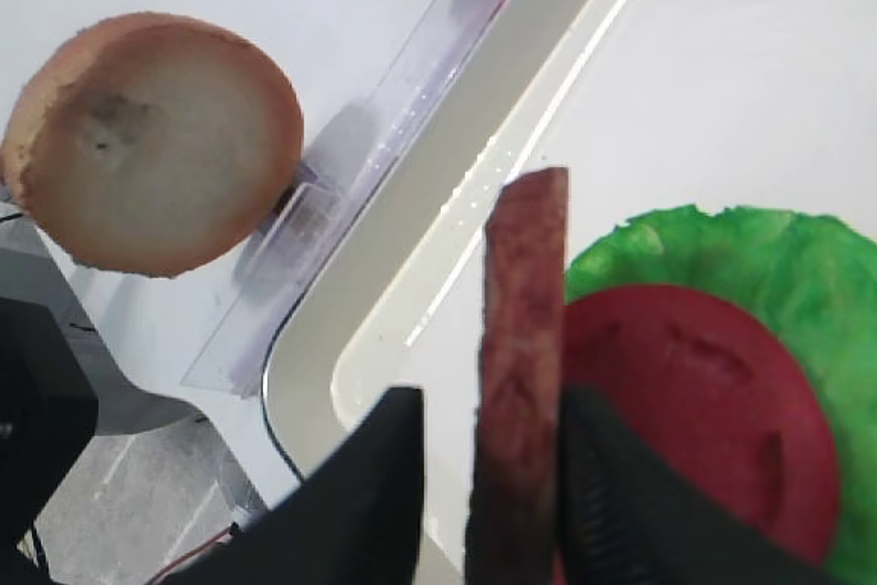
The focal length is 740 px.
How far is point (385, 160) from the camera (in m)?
0.277
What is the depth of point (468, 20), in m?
0.268
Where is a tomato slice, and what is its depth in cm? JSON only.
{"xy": [690, 369], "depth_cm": 17.4}
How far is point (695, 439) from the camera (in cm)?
17.0
